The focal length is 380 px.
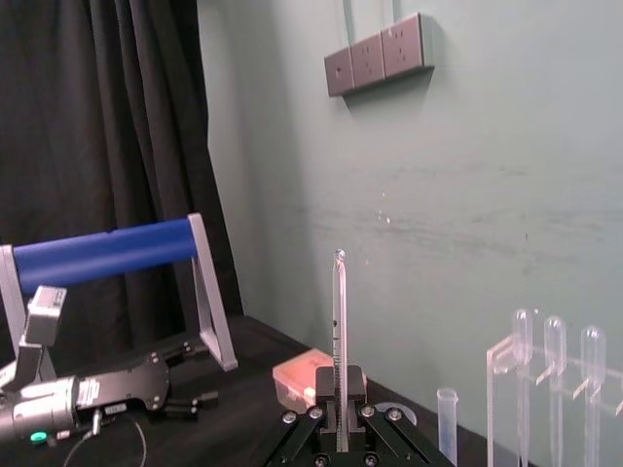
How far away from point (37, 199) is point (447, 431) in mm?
1264

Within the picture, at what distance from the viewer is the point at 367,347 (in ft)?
3.388

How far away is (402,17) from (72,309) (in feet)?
3.836

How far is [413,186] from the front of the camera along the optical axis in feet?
2.586

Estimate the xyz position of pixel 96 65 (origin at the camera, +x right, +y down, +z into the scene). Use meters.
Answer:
(-0.624, -0.498, 1.085)

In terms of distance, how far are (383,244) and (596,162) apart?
0.451 m

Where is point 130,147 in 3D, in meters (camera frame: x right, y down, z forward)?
(-0.527, -0.264, 1.089)

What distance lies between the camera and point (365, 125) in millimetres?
855

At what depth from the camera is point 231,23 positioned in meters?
1.207

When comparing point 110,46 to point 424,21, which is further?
point 110,46

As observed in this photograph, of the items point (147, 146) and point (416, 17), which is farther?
point (147, 146)

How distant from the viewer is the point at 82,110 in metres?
1.090

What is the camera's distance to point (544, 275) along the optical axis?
61.9 cm

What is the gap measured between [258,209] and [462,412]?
87.6 centimetres

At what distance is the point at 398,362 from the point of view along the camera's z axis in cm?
94.5

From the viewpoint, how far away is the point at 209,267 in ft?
2.236

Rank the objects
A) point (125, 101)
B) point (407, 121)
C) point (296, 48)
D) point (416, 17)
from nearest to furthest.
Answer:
1. point (416, 17)
2. point (407, 121)
3. point (296, 48)
4. point (125, 101)

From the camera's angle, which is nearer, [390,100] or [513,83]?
[513,83]

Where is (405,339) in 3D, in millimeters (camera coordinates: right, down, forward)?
(213, 235, 906)

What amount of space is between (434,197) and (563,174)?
231 millimetres

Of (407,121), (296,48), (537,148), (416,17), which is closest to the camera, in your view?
(537,148)

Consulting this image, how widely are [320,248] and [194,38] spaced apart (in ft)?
2.337

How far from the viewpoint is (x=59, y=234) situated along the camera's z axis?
1163mm
